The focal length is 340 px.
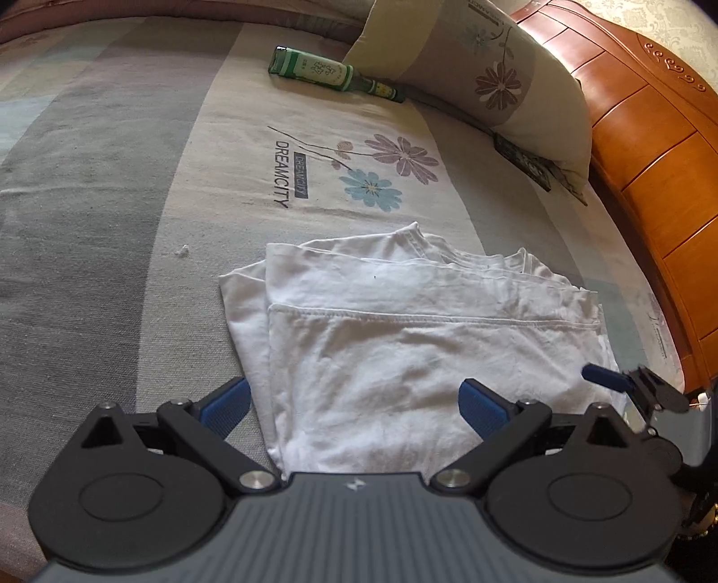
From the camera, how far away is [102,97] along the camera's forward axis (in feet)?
0.910

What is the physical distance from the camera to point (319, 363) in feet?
0.745

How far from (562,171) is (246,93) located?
0.728 meters

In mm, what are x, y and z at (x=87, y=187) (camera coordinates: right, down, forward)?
(-246, -105, 220)

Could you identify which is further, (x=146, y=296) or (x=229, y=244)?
(x=229, y=244)

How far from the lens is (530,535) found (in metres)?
0.041

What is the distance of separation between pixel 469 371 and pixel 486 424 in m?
0.164

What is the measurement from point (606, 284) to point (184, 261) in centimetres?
67.9

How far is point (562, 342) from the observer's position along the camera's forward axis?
1.147 feet

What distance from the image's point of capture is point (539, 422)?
0.261 ft

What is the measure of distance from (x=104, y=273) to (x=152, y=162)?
13.2 cm

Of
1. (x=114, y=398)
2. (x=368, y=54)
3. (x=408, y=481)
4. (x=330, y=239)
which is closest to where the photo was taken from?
(x=408, y=481)

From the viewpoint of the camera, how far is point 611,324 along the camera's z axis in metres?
0.452

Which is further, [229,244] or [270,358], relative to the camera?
[229,244]

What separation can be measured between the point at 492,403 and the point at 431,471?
139mm

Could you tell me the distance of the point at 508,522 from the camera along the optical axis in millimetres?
46

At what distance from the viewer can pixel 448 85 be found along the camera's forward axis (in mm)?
522

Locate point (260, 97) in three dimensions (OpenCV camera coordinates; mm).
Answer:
(-127, -276, 379)

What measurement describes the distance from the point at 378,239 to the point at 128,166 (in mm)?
260

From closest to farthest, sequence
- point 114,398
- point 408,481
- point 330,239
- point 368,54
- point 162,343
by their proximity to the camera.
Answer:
point 408,481 → point 114,398 → point 162,343 → point 330,239 → point 368,54

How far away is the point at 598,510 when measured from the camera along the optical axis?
0.135 feet

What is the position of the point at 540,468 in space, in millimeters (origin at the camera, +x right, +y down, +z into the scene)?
(41, 36, 58)

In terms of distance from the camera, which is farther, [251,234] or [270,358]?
[251,234]
